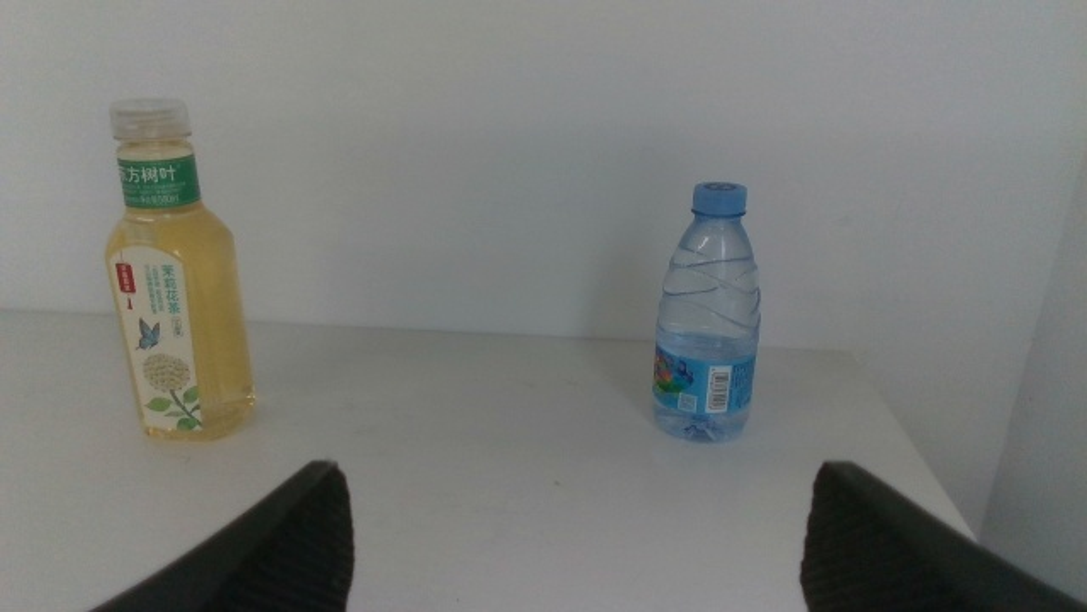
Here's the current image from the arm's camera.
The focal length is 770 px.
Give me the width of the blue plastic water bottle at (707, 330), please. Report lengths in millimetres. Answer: about 61 millimetres
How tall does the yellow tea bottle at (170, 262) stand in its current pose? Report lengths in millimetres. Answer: about 202 millimetres
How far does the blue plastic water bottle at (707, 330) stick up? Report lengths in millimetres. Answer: about 163 millimetres
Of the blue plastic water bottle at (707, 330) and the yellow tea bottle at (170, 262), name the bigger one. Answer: the yellow tea bottle
